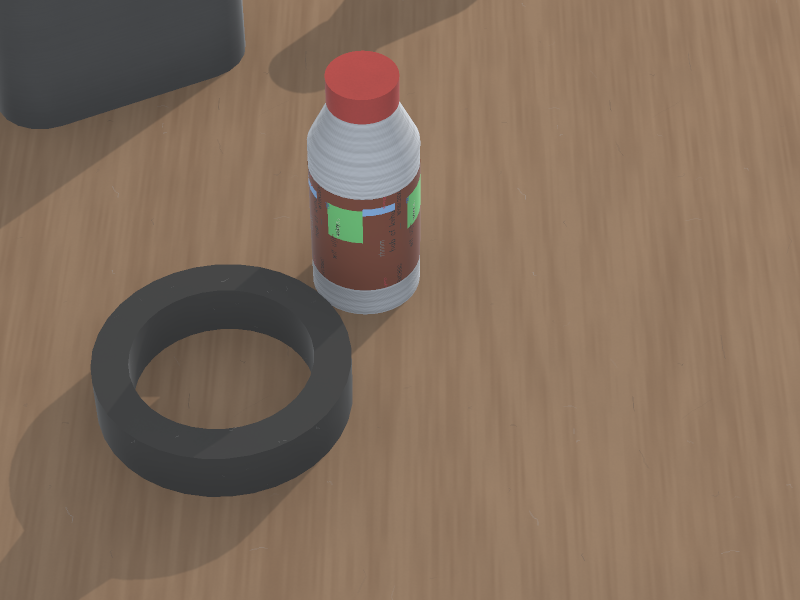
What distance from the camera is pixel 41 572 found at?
34.33 inches

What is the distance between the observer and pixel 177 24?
40.87 inches

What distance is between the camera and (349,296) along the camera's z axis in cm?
95.8

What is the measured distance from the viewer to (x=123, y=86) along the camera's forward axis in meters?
1.049

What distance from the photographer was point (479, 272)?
982 millimetres

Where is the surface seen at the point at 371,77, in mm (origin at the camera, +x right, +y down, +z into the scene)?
(-11, -89, 896)

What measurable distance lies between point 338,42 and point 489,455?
0.876 ft

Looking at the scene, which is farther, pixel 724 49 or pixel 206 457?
pixel 724 49

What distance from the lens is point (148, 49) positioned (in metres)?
1.040

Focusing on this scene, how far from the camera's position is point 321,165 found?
0.911m

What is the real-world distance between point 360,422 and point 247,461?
6.1 centimetres

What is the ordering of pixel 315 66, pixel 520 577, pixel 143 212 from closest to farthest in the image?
pixel 520 577, pixel 143 212, pixel 315 66

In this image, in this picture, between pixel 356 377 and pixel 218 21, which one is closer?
pixel 356 377

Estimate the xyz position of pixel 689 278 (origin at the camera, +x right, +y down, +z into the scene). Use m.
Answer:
(0.126, -0.009, 0.979)

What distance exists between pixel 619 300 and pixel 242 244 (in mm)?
169

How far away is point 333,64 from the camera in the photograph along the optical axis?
0.901m

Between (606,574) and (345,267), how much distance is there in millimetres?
176
